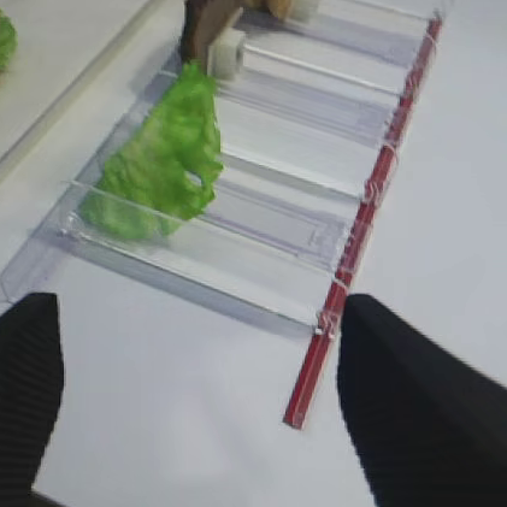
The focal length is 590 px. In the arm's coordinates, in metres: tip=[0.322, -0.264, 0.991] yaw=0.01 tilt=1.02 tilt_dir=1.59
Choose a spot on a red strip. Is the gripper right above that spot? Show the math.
Red strip: pixel (319, 346)
Where the gripper would land: (203, 500)
Gap right in the picture ≈ 0.064 m
Gap up in the picture ≈ 0.078 m
Picture right, in the arm's axes = (cos(yaw), sin(yaw)) = (cos(0.01), sin(0.01)) = (1.000, 0.010)
Picture up, in the arm's axes = (-sin(yaw), cos(yaw)) = (-0.010, 1.000)
Move = gap right * picture right + gap up * picture up = 0.064 * (1.000, 0.010) + 0.078 * (-0.010, 1.000) = (0.063, 0.079) m
New position = tip + move = (0.322, -0.264) + (0.063, 0.079) = (0.385, -0.185) m
Distance to move = sqrt(0.063^2 + 0.079^2) = 0.101 m
Lined up (within 0.02 m)? 0.101 >= 0.02, so no
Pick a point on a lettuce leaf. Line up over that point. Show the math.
Lettuce leaf: pixel (167, 167)
Where the gripper would land: (203, 500)
Gap right in the picture ≈ -0.020 m
Gap up in the picture ≈ 0.162 m
Picture right, in the arm's axes = (cos(yaw), sin(yaw)) = (cos(0.01), sin(0.01)) = (1.000, 0.010)
Picture up, in the arm's axes = (-sin(yaw), cos(yaw)) = (-0.010, 1.000)
Move = gap right * picture right + gap up * picture up = -0.020 * (1.000, 0.010) + 0.162 * (-0.010, 1.000) = (-0.022, 0.162) m
New position = tip + move = (0.322, -0.264) + (-0.022, 0.162) = (0.300, -0.102) m
Distance to move = sqrt((-0.022)^2 + 0.162^2) = 0.163 m
Lined up already (within 0.02 m)? 0.163 >= 0.02, so no
